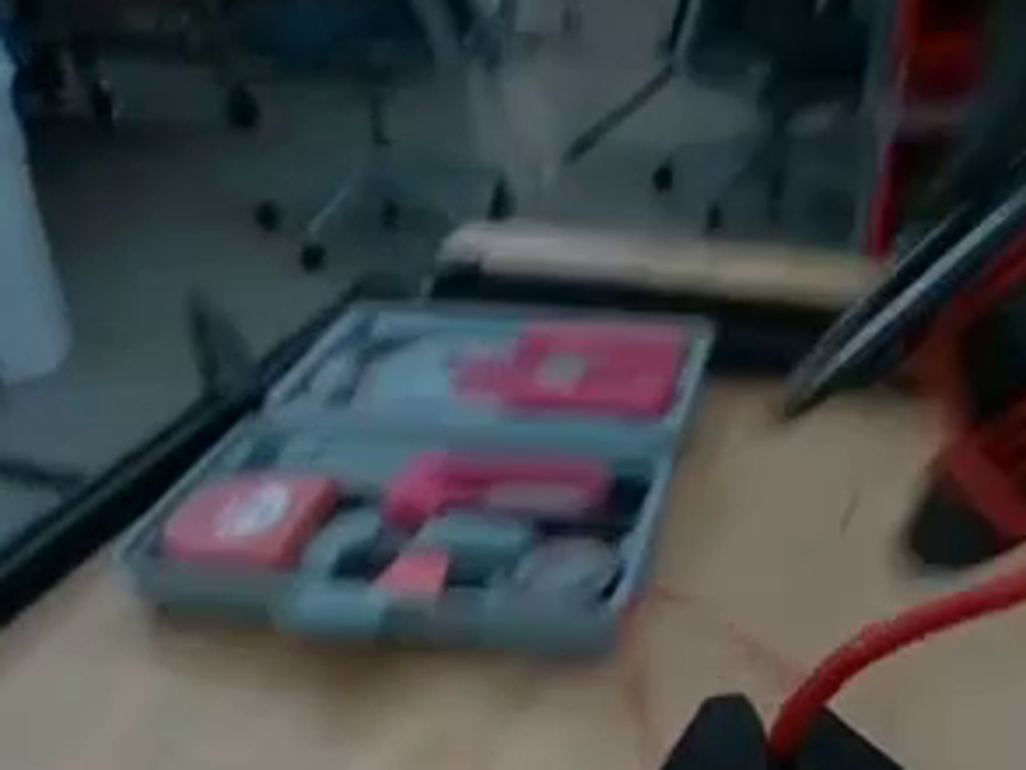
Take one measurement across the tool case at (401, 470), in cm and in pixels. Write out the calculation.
Real size ~ 20.4 cm
Opposite edges: (211, 458), (665, 489)
Size in the image = sqrt((665 - 211)**2 + (489 - 458)**2) = 455 px
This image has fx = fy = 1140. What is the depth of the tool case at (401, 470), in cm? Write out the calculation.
Distance from the camera = focal length * real size / size in the image = 1140 * 20.4 / 455 = 51.1 cm
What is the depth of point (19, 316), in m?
2.405
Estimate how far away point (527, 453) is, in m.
0.509
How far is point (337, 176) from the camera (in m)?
3.599
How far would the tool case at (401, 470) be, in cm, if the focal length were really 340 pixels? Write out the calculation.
Distance from the camera = focal length * real size / size in the image = 340 * 20.4 / 455 = 15.2 cm
